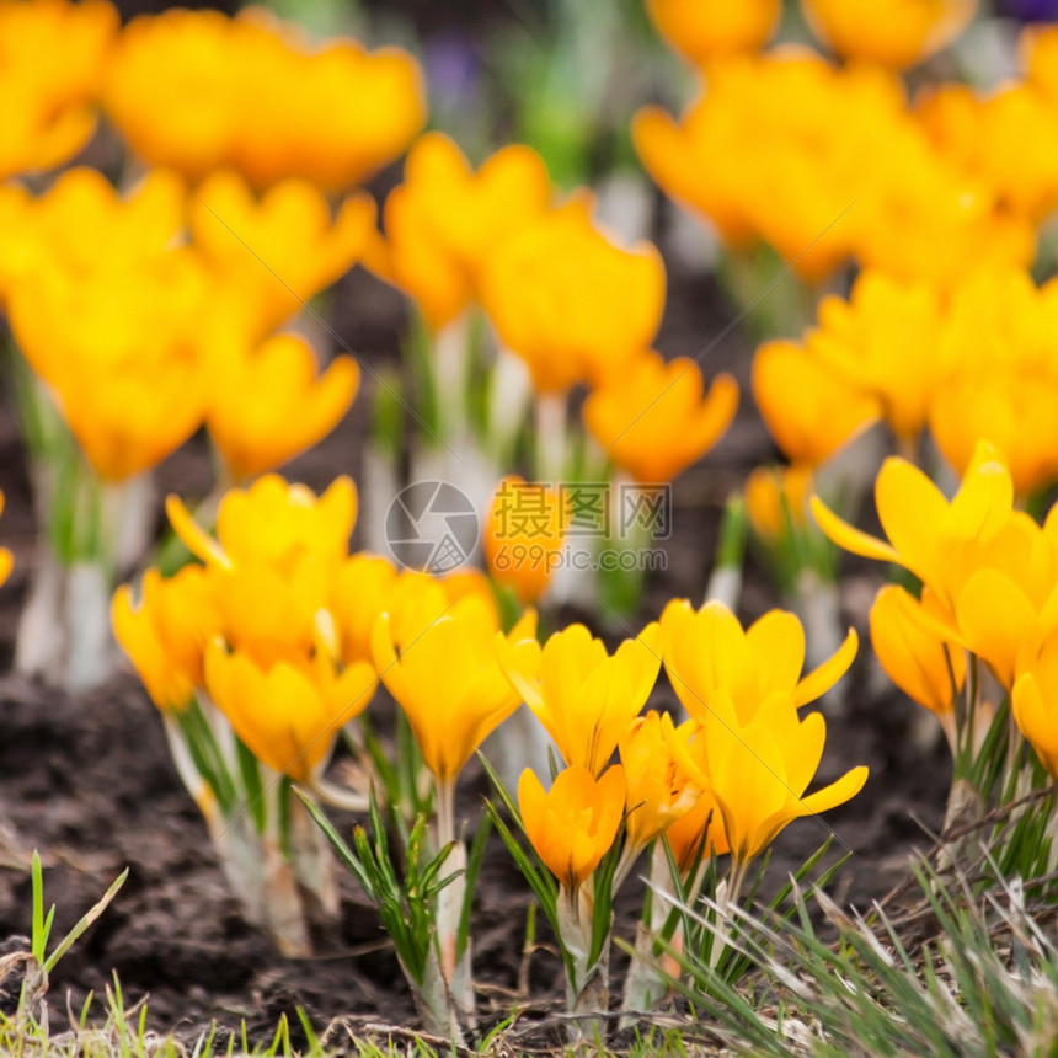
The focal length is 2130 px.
<question>Now determine: the blurred yellow flower cluster at x=829, y=171 or the crocus petal at x=910, y=514, which is farther from the camera?</question>
<answer>The blurred yellow flower cluster.</answer>
<question>What does the yellow petal at x=995, y=621 measure across, in centimetres?</question>
<answer>1.6 centimeters.</answer>
<question>What would you say the width of the crocus petal at x=910, y=514 is, in centimetres?</question>
<answer>1.5 centimeters.</answer>
<question>What size is the blurred yellow flower cluster at x=829, y=171 along its longest edge, in centimetres?</question>
<answer>13.8 centimeters.</answer>
<question>How far is the yellow petal at x=995, y=621 to the blurred yellow flower cluster at x=829, y=171, in centimetres?</question>
<answer>29.1 centimeters.</answer>
